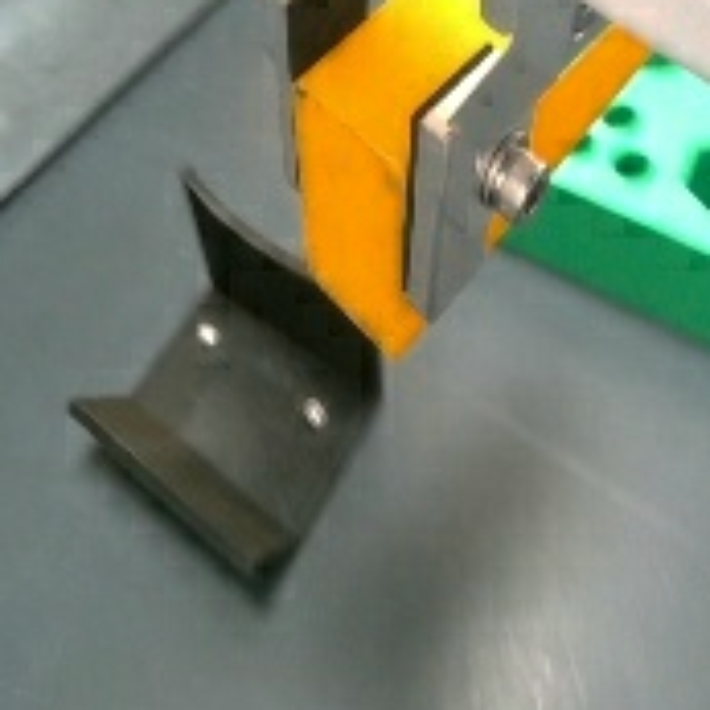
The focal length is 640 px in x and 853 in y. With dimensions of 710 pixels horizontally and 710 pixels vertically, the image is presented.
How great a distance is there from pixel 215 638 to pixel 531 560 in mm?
151

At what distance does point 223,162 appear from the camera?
44.8 centimetres

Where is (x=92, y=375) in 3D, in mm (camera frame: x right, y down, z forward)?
(-153, 9, 371)

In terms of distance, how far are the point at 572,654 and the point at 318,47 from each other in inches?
9.25

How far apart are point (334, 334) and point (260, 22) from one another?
0.29 meters

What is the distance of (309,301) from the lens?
12.92 inches

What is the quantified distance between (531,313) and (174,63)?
0.32 metres

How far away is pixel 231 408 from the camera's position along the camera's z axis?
13.65 inches

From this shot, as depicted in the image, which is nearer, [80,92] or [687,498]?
[687,498]

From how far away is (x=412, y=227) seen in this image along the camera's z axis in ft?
0.42

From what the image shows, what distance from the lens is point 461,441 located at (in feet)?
1.10

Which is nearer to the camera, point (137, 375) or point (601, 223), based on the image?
point (601, 223)

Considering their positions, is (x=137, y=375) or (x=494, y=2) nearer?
(x=494, y=2)

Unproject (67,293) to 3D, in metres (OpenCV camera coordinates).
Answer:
(-0.182, -0.029, 0.402)

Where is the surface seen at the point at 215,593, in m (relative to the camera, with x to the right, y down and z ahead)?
(-0.067, 0.086, 0.308)

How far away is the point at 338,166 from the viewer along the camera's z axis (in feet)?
0.44

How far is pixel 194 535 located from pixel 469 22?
24.5 centimetres

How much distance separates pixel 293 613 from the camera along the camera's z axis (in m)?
0.30

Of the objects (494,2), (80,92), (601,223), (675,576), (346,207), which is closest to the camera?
(494,2)

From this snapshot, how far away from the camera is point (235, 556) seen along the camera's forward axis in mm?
277

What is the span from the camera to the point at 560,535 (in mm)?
309

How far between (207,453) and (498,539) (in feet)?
0.49

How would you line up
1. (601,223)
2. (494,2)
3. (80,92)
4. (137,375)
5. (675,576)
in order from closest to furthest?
(494,2) < (675,576) < (601,223) < (137,375) < (80,92)
